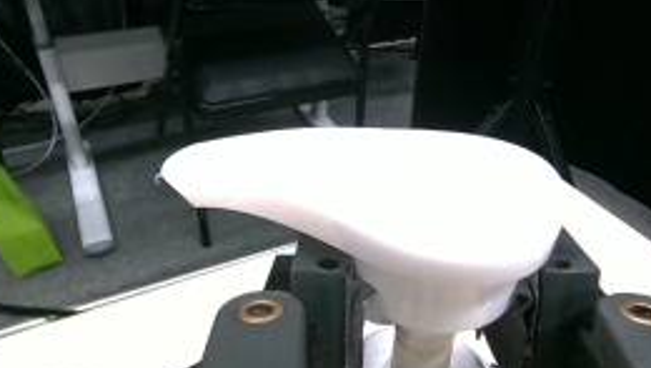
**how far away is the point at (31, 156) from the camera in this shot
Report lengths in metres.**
Looks like 1.680 metres.

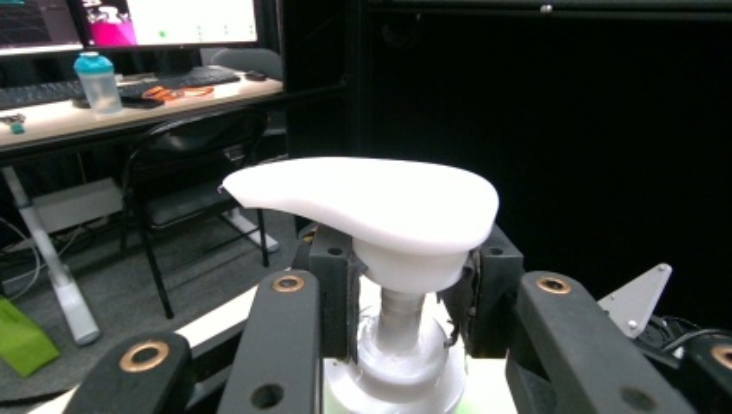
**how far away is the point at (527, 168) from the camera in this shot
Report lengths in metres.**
Looks like 1.153 metres.

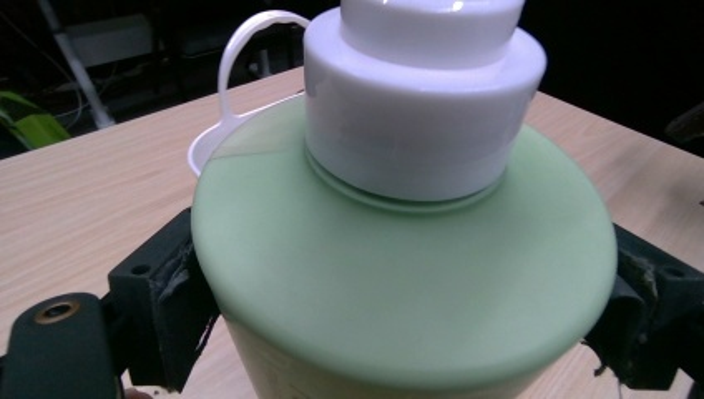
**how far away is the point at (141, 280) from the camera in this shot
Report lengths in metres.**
Looks like 0.061 metres.

